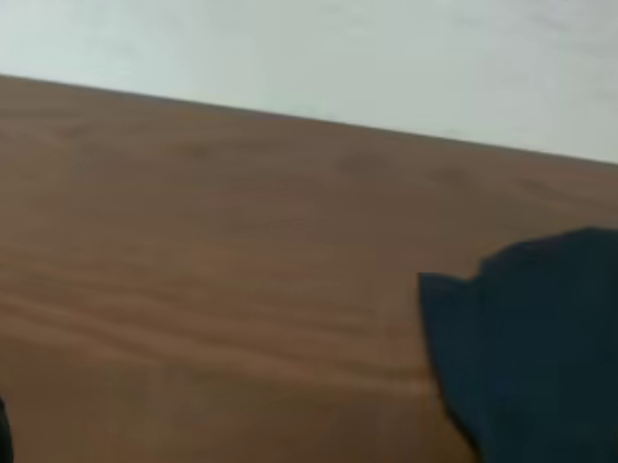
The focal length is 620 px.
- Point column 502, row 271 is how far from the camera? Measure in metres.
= 0.379
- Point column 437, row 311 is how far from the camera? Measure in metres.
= 0.374
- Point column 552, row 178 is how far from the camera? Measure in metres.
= 0.564
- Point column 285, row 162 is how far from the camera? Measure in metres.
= 0.527
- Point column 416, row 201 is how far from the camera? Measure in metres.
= 0.497
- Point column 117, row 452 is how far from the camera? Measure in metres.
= 0.277
